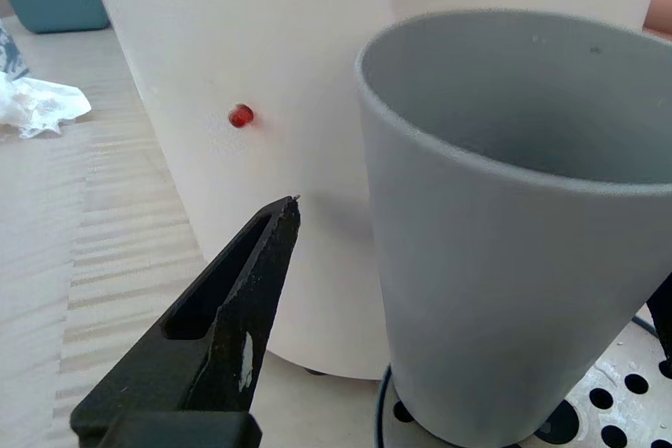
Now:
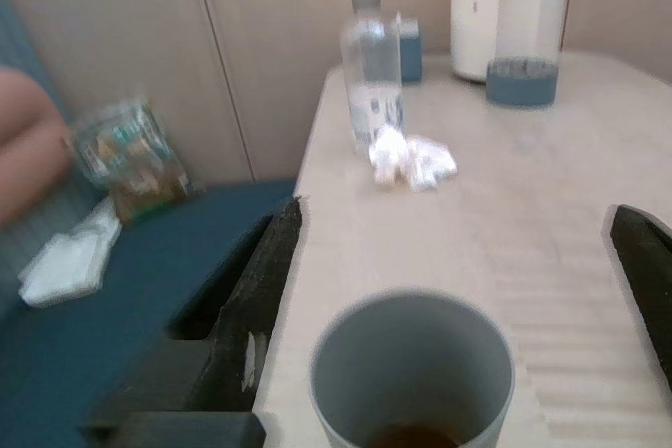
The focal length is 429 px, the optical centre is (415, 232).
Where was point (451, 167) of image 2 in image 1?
[86, 108]
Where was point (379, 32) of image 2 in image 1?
out of view
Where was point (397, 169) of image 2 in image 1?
[3, 122]
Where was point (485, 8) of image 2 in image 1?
out of view
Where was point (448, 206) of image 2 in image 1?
[67, 154]
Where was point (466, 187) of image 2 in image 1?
[103, 128]
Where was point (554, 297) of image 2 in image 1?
[145, 224]
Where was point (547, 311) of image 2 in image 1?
[129, 239]
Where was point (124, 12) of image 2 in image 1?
out of view
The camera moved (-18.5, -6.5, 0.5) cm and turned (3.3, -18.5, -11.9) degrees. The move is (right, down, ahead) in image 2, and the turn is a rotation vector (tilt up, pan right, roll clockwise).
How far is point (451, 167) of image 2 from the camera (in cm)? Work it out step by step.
In image 1: (86, 108)
Lens distortion: small
Without the rotation = (86, 108) rotated by (-3.3, 18.5, 11.9) degrees = (293, 110)
Parallax in x = 293 − 451 = -158 px
Pixels from centre = 293 − 415 = -122 px
Depth = (focal length × move right − pixels from centre × move ahead) ÷ parallax = (429 × (-18.5) − (-122) × 0.5) ÷ (-158) = (-7936.5 − (-61)) ÷ (-158) = -7875.5 ÷ (-158) = 49.8 cm
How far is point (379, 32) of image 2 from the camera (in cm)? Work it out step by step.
In image 1: out of view, so can't triangulate
Depth by eye ≈ 49.1 cm
